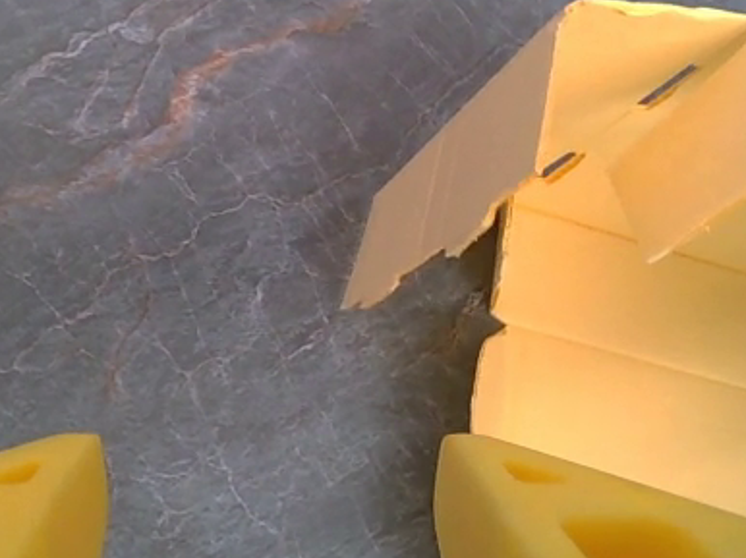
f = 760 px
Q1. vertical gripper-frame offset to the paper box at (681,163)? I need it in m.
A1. up: 0.006 meters

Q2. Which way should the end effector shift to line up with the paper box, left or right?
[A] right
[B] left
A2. [A]

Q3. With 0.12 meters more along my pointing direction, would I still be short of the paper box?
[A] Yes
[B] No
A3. [B]

